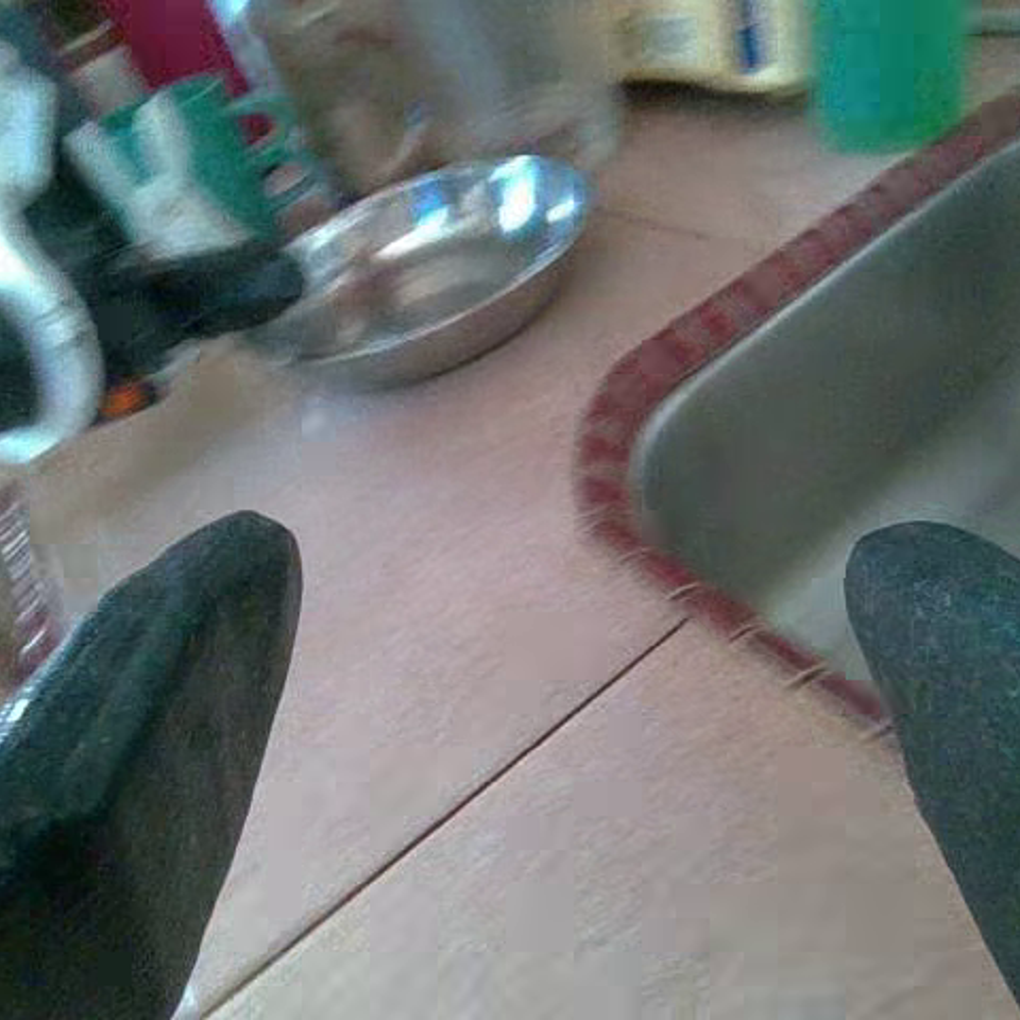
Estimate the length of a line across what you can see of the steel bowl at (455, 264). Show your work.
Real span ≈ 14.3 cm
Edge pixels: (252, 340), (583, 218)
Span in the image = √((583 - 252)² + (340 - 218)²) = 353 px
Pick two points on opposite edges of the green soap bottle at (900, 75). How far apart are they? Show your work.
Real span ≈ 5.3 cm
Edge pixels: (819, 75), (961, 75)
Span in the image = 961 - 819 = 142 px
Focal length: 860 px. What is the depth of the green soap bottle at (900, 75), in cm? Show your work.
Distance from the camera = focal length · real span / span in the image = 860 · 5.3 / 142 = 32.1 cm
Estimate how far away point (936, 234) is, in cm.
34.5
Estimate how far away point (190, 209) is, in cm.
42.4
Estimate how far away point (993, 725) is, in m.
0.073
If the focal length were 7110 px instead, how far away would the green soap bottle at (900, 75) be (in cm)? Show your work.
Distance from the camera = focal length · real span / span in the image = 7110 · 5.3 / 142 = 265.4 cm
